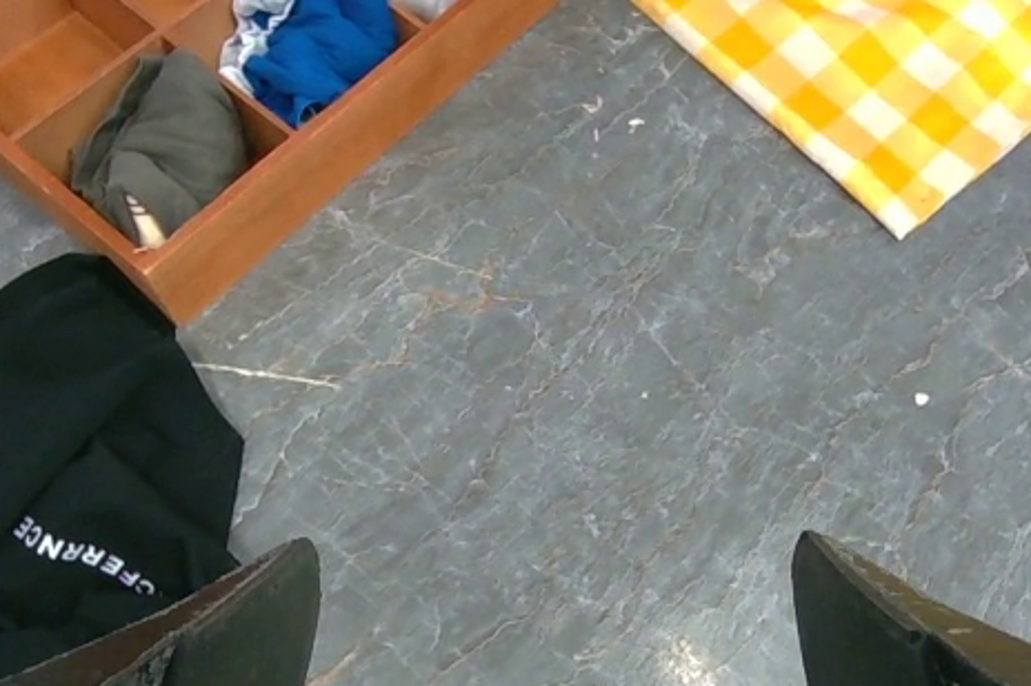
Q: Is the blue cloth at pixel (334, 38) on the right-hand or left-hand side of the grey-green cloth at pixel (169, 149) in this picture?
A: right
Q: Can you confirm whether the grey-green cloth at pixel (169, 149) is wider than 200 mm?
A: nope
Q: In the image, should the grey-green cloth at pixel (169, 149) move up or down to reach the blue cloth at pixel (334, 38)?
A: up
